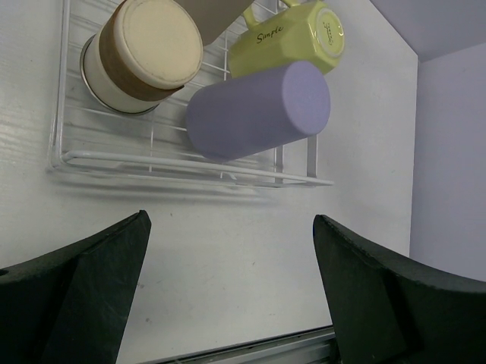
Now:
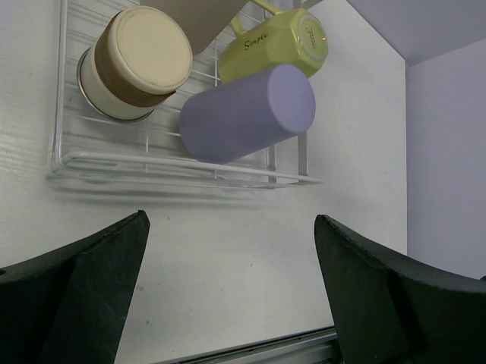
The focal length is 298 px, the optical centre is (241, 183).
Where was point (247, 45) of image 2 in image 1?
[259, 38]
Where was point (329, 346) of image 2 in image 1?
[328, 346]
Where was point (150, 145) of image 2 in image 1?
[155, 139]
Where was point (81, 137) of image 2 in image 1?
[84, 129]
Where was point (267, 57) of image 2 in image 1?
[281, 52]
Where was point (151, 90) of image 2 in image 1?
[158, 85]
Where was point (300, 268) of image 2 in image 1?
[302, 267]
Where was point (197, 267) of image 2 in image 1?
[199, 265]
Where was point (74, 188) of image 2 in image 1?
[75, 182]
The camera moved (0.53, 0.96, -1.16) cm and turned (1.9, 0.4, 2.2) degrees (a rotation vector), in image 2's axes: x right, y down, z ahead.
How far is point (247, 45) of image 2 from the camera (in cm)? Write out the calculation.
Match in image 1: (259, 38)
Lens distortion: small
With the camera's turn undone = (259, 38) rotated by (-1.9, -0.4, -2.2) degrees = (251, 50)
Disparity in y = 50 - 45 = 5 px, too small to triangulate
Depth by eye ≈ 32.1 cm
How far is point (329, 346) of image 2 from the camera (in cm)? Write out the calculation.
Match in image 1: (328, 346)
Lens distortion: small
With the camera's turn undone = (328, 346) rotated by (-1.9, -0.4, -2.2) degrees = (334, 355)
Disparity in y = 355 - 346 = 9 px, too small to triangulate
Depth by eye ≈ 53.5 cm
